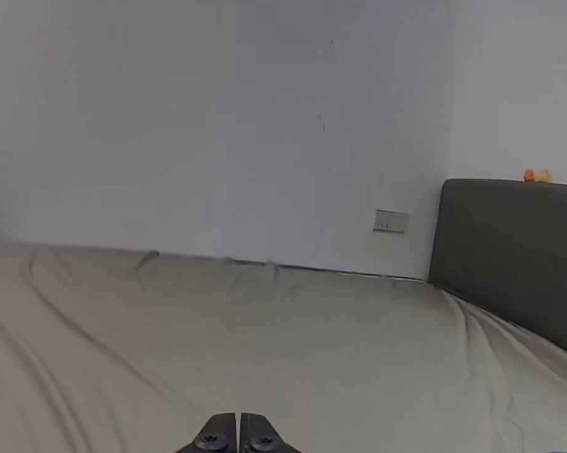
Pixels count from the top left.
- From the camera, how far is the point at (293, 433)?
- The point at (293, 433) sits about 452 mm away.
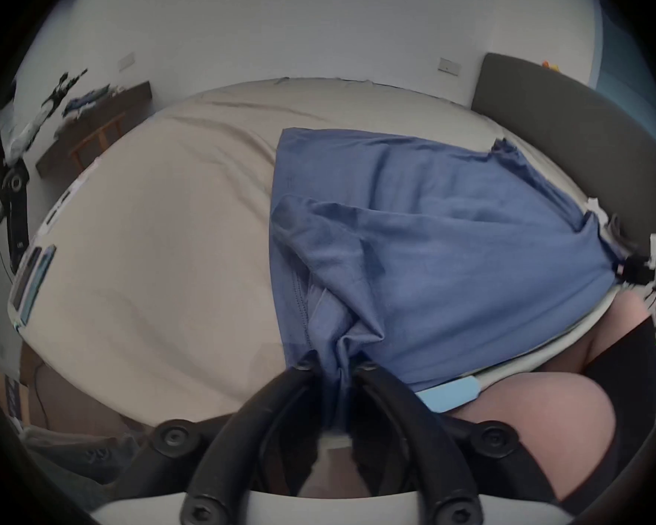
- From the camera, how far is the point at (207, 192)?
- The point at (207, 192) sits about 209 mm away.
